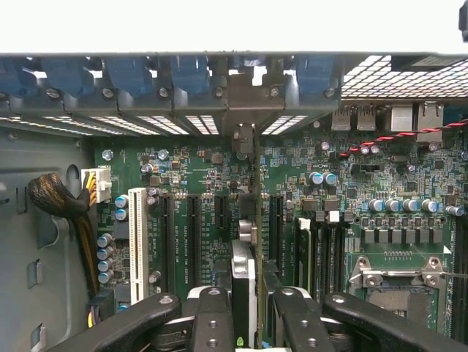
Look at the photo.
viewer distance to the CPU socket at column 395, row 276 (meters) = 0.215
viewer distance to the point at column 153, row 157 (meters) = 0.215
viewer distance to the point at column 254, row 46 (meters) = 0.064
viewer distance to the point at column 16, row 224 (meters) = 0.147
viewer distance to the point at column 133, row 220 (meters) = 0.204
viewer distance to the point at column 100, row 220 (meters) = 0.217
